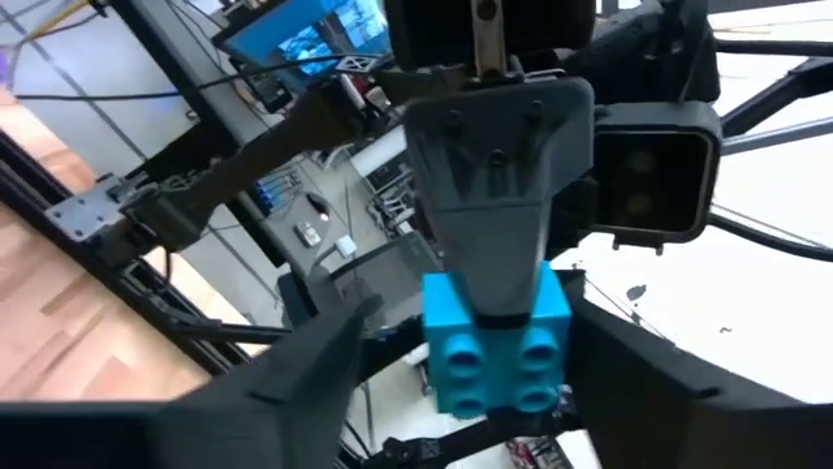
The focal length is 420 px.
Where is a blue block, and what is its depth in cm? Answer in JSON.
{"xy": [496, 369], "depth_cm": 9.2}
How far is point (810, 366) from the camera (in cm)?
252.2
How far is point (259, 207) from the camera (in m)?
1.018
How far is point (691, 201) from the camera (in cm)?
16.0
